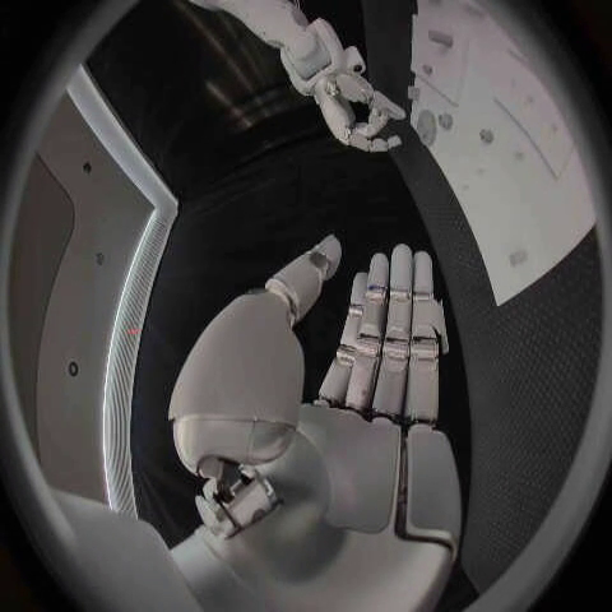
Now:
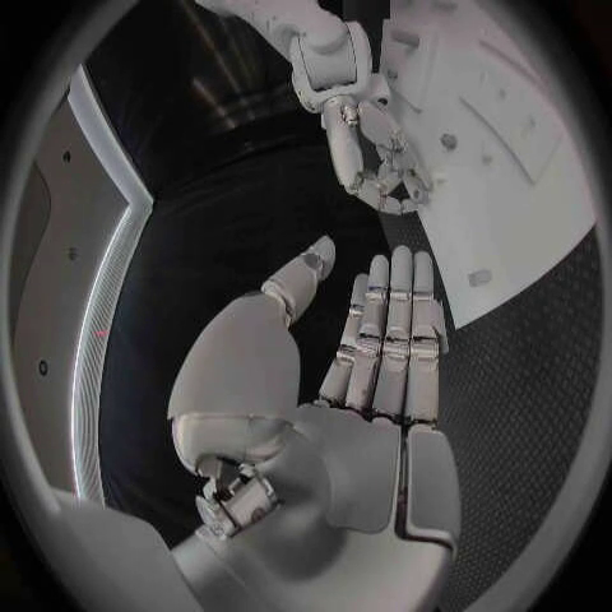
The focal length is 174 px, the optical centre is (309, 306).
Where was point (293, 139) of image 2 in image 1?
[311, 132]
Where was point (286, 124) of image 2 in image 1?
[302, 117]
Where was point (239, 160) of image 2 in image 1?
[259, 157]
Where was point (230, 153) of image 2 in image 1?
[250, 151]
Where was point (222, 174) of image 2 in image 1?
[244, 172]
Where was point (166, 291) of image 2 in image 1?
[195, 287]
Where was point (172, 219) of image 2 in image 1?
[198, 219]
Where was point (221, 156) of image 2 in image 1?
[241, 154]
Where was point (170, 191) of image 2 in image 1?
[194, 192]
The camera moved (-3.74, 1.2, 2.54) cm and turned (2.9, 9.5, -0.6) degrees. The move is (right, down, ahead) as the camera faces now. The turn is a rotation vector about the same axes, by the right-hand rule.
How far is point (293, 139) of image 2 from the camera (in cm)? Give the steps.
In image 1: (311, 132)
Lens distortion: small
With the camera's turn undone = (311, 132) rotated by (-2.9, -9.5, 0.6) degrees = (284, 147)
Parallax in x = 284 - 293 = -9 px, too small to triangulate
Estimated depth ≈ 118.5 cm
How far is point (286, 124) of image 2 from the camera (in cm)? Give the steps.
In image 1: (302, 117)
Lens distortion: too large to triangulate
Estimated depth ≈ 108.5 cm
